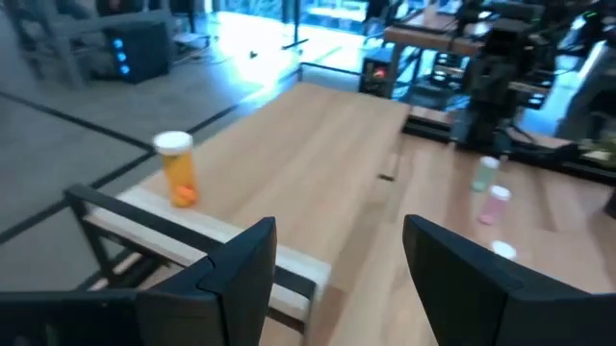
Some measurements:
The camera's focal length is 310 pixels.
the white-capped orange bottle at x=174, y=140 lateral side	left
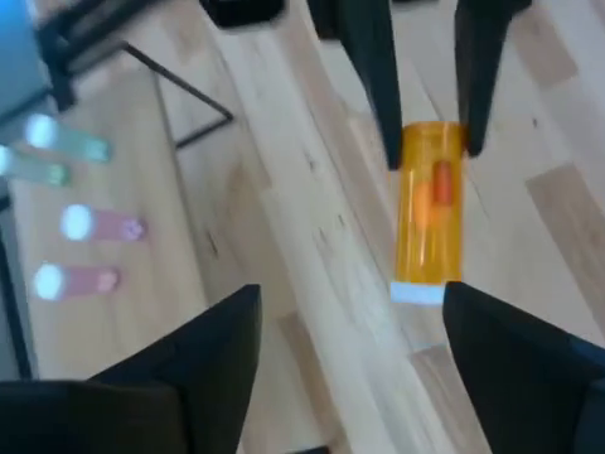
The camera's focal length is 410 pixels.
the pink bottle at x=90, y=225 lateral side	left
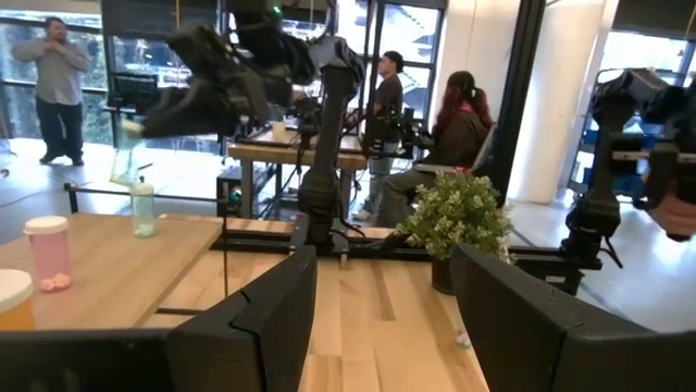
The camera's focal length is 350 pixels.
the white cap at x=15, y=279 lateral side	left
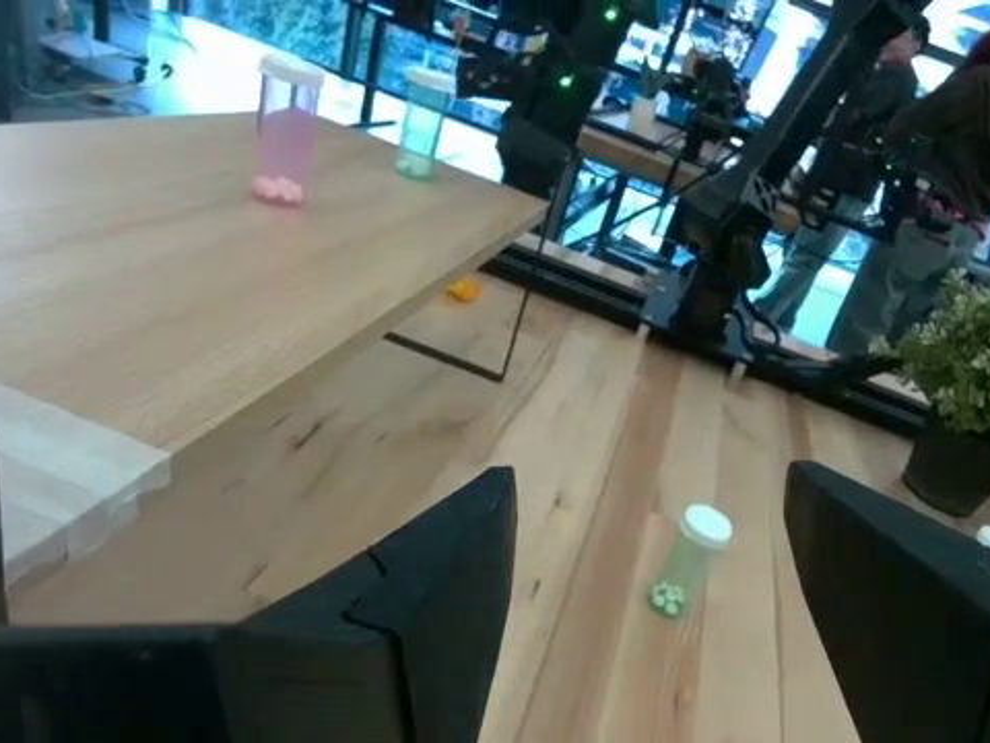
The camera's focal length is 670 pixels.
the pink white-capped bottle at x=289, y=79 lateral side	left
